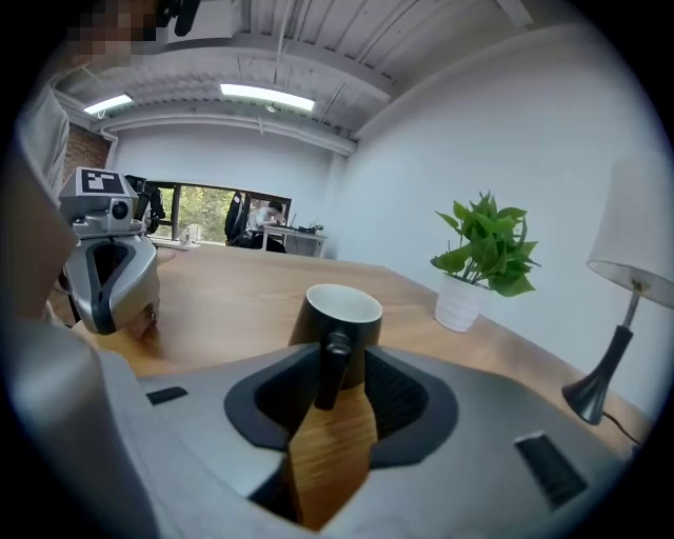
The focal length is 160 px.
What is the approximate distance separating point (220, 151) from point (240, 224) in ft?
4.855

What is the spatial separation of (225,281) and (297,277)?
16.5 centimetres

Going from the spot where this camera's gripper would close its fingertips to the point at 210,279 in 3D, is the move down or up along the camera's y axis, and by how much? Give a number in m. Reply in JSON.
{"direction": "up", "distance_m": 0.029}

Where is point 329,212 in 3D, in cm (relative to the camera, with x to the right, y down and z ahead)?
(-17.4, -101.9, 285.0)

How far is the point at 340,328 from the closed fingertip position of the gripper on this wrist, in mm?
14

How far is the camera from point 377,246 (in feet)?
5.258

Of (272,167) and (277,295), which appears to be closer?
(277,295)

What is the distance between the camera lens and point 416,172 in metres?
1.164

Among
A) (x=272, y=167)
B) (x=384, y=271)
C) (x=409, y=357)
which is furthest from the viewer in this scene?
(x=272, y=167)

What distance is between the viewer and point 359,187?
2.059 meters

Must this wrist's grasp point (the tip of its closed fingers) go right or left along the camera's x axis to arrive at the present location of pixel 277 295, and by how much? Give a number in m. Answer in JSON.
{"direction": "left", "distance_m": 0.102}

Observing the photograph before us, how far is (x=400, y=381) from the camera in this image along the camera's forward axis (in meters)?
0.066

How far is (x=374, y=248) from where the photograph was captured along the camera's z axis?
1.639 meters

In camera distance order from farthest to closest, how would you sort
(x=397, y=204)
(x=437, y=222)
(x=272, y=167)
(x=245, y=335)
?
(x=272, y=167) → (x=397, y=204) → (x=437, y=222) → (x=245, y=335)

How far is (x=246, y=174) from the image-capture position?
234.0 cm

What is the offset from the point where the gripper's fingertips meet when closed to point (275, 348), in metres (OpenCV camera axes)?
(-0.060, 0.034, 0.044)

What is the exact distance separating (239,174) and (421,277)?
3142mm

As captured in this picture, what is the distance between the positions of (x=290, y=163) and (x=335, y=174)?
33.69 inches

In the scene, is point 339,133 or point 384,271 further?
point 339,133

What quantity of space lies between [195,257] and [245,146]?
3039 millimetres

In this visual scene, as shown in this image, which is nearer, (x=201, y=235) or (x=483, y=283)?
(x=483, y=283)

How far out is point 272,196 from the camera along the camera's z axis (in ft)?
8.587

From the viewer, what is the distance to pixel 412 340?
0.216 metres

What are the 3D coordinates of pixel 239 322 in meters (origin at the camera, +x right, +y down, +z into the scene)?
(-0.124, 0.070, 0.174)

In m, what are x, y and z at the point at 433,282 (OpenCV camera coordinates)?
(0.650, 0.107, 0.994)

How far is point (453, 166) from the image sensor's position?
33.56 inches

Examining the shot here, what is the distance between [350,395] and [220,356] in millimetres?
124
